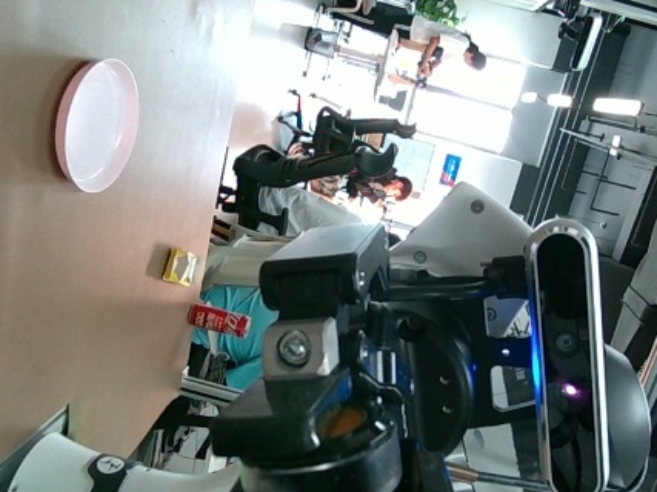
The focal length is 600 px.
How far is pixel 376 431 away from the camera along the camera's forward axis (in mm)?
147

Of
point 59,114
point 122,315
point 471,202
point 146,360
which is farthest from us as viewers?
point 146,360

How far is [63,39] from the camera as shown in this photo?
72.9 centimetres

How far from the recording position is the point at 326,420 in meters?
0.146

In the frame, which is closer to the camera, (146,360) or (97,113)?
(97,113)

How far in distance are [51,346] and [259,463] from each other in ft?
2.707

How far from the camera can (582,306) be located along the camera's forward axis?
213 mm

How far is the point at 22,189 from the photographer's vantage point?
723 mm

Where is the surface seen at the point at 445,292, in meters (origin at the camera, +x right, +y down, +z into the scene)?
(0.049, 0.019, 0.243)

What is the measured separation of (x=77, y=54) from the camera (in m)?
0.762

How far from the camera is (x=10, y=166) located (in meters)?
0.693

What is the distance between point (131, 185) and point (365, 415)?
2.974 feet

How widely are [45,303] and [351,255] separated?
76.6 centimetres

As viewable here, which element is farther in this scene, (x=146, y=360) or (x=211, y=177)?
(x=211, y=177)

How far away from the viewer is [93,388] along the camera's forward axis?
1032 mm

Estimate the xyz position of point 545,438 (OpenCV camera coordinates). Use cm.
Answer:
(7.2, 6.4, 19.0)

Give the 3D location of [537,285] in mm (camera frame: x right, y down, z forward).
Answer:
(79, 15, 219)

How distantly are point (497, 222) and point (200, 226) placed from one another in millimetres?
1142

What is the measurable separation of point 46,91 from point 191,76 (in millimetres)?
421

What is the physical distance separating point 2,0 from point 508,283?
603 millimetres

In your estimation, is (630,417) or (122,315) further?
(122,315)

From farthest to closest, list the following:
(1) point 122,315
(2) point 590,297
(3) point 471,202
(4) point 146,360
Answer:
(4) point 146,360 → (1) point 122,315 → (3) point 471,202 → (2) point 590,297

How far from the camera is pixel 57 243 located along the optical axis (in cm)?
82.2
